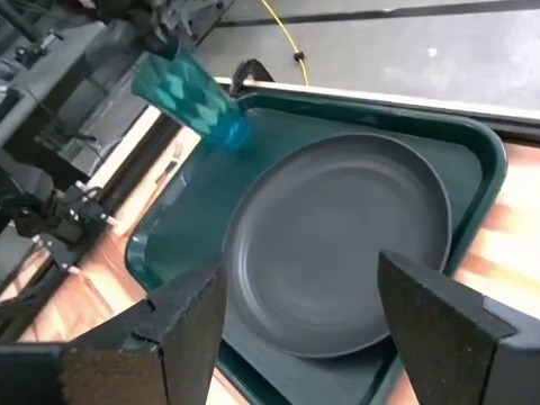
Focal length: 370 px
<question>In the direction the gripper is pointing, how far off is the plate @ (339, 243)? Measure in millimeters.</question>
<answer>about 261 mm</answer>
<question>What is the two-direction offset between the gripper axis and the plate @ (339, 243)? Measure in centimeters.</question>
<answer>right: 6.0 cm / down: 12.4 cm</answer>
